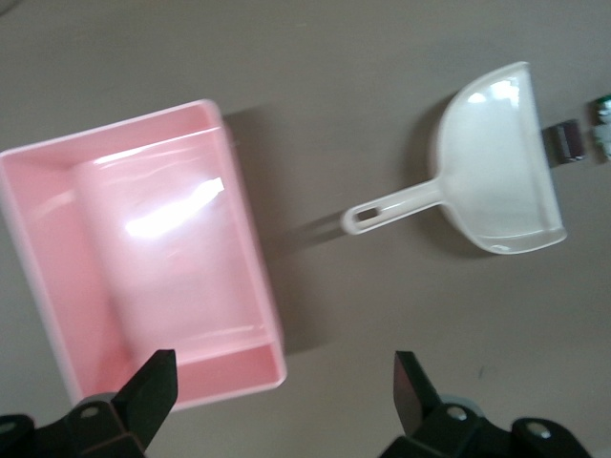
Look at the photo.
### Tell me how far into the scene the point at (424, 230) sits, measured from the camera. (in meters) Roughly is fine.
0.50 m

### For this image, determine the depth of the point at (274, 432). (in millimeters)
535 mm

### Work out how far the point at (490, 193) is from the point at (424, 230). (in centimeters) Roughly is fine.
10 cm

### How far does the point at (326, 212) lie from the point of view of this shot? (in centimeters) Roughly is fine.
49 cm

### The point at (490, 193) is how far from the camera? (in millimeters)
488 mm

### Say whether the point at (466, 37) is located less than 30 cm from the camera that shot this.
no

